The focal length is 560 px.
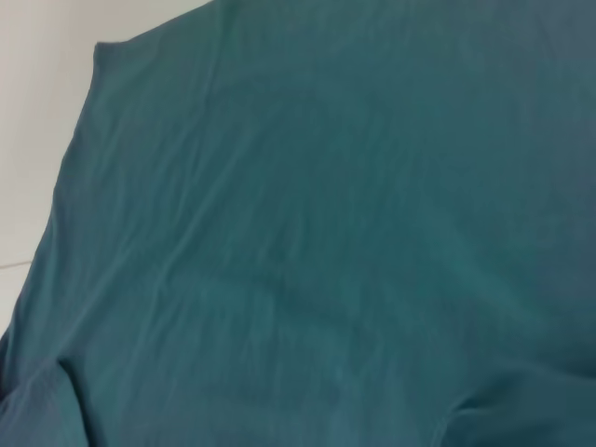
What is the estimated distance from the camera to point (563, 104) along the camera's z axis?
0.338 meters

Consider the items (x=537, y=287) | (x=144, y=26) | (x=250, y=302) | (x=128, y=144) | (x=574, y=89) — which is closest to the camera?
(x=537, y=287)

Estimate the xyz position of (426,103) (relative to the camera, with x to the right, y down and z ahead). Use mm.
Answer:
(85, -85, 392)

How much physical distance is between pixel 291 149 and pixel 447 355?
8.08 inches

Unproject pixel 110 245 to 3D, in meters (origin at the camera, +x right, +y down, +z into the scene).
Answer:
(-0.168, 0.017, 0.493)

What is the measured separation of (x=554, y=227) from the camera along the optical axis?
1.005 feet

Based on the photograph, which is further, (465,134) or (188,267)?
(188,267)

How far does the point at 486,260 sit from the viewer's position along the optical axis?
1.038 feet

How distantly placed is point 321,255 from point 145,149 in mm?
246

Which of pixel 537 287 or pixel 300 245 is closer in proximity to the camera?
pixel 537 287

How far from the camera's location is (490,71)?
37.7 centimetres

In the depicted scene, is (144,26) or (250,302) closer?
(250,302)

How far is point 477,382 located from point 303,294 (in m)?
0.124

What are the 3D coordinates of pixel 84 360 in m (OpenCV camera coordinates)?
(-0.169, 0.104, 0.439)

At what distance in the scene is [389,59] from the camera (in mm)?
431

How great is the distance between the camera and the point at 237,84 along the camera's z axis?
0.511 metres

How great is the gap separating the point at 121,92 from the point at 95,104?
0.038m

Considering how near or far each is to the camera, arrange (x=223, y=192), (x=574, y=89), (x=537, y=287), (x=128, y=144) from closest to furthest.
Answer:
(x=537, y=287), (x=574, y=89), (x=223, y=192), (x=128, y=144)

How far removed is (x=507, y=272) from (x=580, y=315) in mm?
43

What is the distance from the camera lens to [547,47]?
1.193 feet

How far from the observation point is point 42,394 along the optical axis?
0.442 meters

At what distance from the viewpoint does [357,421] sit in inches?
12.21

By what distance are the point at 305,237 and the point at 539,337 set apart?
0.164 m
